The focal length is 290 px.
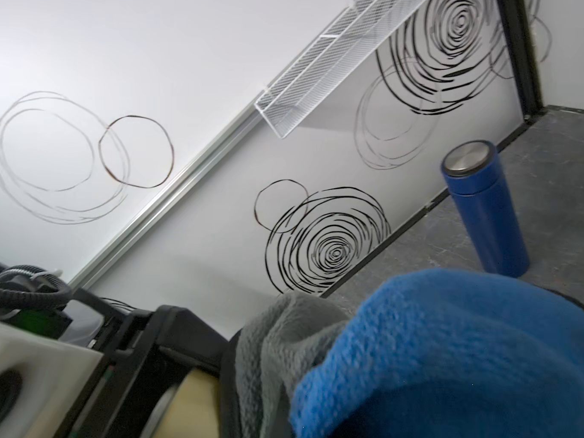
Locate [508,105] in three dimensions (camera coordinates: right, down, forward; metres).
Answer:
(0.494, -0.241, 0.642)

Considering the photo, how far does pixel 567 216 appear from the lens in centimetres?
44.2

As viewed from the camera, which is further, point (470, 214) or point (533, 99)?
point (533, 99)

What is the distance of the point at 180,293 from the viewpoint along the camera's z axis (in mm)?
654

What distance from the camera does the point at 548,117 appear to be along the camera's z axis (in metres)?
0.58

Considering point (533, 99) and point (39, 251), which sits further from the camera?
point (533, 99)

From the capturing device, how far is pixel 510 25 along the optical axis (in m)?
0.55

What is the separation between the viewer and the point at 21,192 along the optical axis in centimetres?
49.9

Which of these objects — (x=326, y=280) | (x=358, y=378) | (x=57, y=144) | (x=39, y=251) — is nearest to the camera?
(x=358, y=378)

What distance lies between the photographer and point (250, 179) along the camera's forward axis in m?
0.58

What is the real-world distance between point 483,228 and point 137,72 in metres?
0.56

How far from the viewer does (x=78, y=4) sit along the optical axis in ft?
1.38

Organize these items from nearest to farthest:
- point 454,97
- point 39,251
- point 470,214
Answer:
point 470,214
point 39,251
point 454,97

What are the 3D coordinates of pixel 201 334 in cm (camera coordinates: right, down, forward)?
(-4.3, 5.2, 13.7)

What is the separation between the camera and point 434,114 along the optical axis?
0.61 meters

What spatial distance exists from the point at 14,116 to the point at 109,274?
291 mm

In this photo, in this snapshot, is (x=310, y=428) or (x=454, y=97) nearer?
(x=310, y=428)

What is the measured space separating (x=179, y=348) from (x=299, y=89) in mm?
423

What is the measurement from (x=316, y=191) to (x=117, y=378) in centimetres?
53.1

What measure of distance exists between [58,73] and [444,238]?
70.3 cm

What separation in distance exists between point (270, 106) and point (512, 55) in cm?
52.8

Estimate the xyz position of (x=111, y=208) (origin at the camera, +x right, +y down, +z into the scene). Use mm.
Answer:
(-330, -17, 543)

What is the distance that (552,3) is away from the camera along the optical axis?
1.630ft
